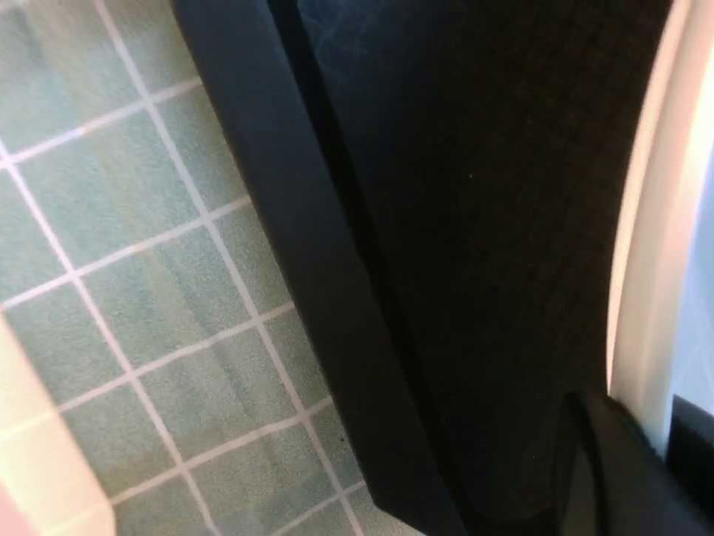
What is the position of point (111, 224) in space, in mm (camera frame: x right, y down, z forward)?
(-78, -14, 214)

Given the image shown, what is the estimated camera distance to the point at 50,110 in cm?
20.1

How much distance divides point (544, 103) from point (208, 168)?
4.62 inches

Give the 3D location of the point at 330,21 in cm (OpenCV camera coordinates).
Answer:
(-0.8, -7.6, 21.0)

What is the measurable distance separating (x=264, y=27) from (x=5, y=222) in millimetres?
99

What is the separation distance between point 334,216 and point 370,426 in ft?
0.234

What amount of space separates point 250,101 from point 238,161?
0.017 m

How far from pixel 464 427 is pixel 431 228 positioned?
8.1 centimetres

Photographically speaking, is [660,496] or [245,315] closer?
[660,496]

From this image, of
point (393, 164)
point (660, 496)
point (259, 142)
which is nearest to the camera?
point (660, 496)

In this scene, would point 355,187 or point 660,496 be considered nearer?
point 660,496

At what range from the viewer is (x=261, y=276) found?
0.753ft

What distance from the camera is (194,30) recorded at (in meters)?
0.182

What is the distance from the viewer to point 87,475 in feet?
0.763

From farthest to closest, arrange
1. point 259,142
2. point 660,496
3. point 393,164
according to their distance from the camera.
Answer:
point 393,164 > point 259,142 > point 660,496

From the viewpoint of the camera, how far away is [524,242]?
0.247 metres

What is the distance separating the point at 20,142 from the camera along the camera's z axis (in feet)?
0.662

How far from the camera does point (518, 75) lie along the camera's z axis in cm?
23.0

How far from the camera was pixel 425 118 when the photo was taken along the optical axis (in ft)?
0.740

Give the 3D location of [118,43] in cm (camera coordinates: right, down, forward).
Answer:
(-7.1, -6.6, 20.1)

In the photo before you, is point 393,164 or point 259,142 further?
point 393,164

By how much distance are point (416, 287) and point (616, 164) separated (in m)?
0.087

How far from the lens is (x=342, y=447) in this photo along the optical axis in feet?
0.825
